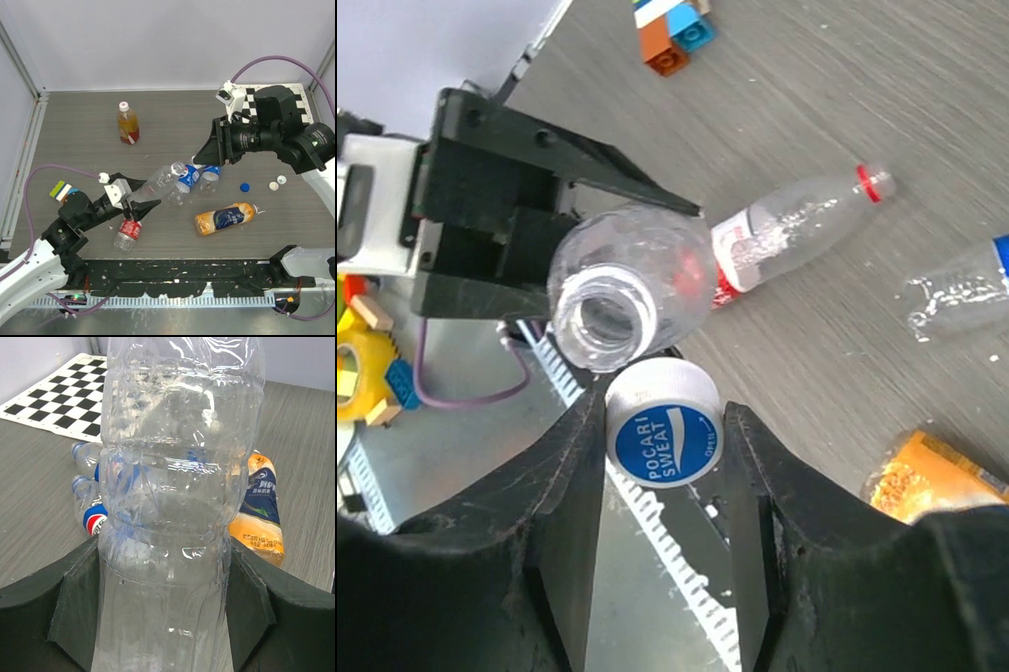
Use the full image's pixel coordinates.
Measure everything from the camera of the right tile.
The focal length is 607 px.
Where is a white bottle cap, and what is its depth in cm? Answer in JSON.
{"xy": [665, 424], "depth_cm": 13.9}
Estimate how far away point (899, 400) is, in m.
0.453
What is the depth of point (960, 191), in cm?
43.8
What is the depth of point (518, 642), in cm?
6.1
